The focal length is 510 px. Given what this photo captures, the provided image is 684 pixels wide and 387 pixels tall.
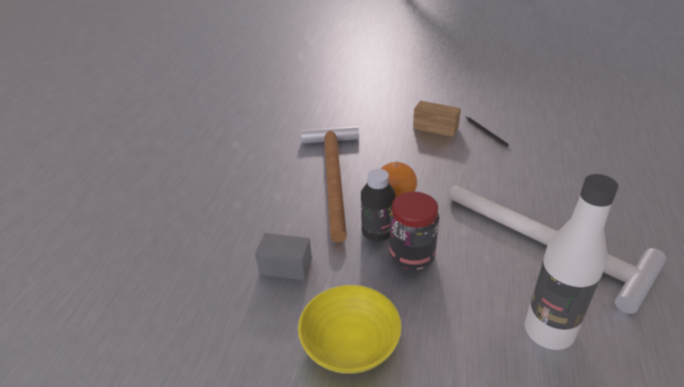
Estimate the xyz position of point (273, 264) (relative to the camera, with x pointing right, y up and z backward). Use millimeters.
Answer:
(-95, -99, -704)

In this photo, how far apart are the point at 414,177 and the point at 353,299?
0.793 ft

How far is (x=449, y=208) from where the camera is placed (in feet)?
2.678

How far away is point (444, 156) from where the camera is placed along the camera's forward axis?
929 millimetres

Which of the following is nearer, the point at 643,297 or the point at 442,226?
the point at 643,297

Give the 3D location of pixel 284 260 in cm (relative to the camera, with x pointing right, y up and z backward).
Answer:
(-7.9, -9.2, -69.4)

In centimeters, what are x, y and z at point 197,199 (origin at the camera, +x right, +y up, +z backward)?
(-24.7, -1.0, -86.3)

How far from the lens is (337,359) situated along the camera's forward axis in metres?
0.608

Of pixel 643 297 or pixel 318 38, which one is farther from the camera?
pixel 318 38

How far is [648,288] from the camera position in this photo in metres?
0.649

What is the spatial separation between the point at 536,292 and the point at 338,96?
26.46 inches

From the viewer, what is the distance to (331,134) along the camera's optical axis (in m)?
0.957

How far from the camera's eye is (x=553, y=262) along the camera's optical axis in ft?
1.770

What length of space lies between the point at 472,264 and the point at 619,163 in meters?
0.378

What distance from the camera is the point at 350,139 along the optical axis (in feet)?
3.197

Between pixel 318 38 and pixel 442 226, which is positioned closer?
pixel 442 226

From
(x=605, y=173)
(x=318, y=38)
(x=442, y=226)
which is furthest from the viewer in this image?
(x=318, y=38)

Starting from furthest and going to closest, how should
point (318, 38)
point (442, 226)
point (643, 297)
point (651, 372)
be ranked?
point (318, 38)
point (442, 226)
point (643, 297)
point (651, 372)

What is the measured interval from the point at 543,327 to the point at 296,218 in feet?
1.306

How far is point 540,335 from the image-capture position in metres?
0.606

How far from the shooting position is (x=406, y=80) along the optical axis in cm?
117.0

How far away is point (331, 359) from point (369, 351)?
1.88 inches

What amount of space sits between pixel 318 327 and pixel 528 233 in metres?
0.342
